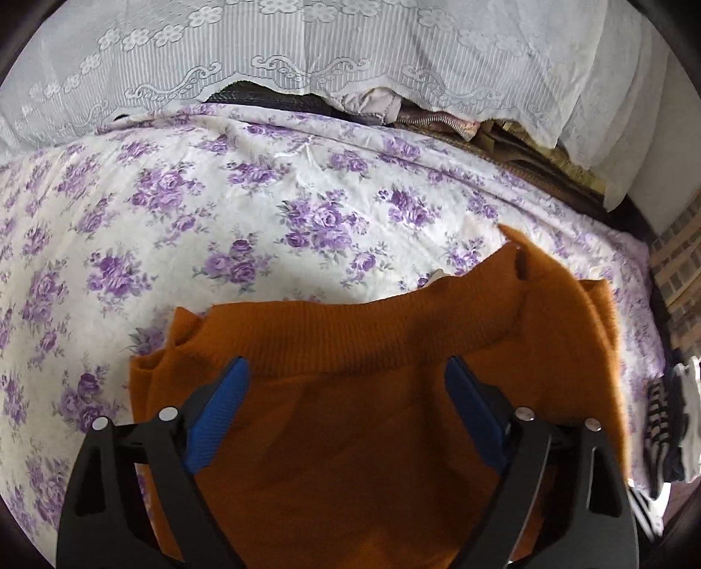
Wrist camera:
1. Distance of the bed at pixel (219, 210) from the lens? Answer in a sentence.
The estimated depth of the bed at pixel (219, 210) from the camera is 21.0 centimeters.
2. distance camera point (423, 194)
Answer in a sentence.
In camera coordinates, point (423, 194) has a depth of 26.3 centimeters.
3. the depth at point (150, 397)? Answer in a sentence.
The distance between the lens and point (150, 397) is 11.3 centimeters.
